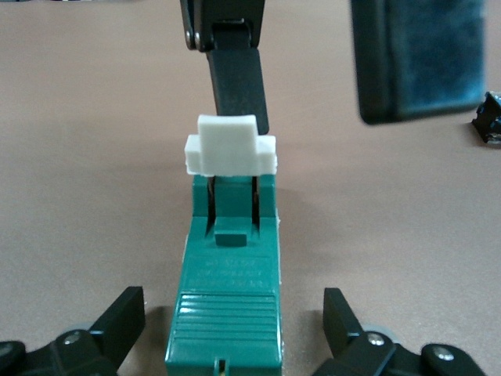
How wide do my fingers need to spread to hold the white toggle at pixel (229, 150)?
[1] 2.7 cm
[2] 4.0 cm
1
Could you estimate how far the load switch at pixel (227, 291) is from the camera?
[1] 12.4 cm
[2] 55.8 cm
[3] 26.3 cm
1
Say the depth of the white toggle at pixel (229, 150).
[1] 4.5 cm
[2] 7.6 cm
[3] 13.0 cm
3
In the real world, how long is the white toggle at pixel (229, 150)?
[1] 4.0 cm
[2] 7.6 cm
1
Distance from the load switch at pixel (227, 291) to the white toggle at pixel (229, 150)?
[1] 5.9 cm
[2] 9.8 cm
1
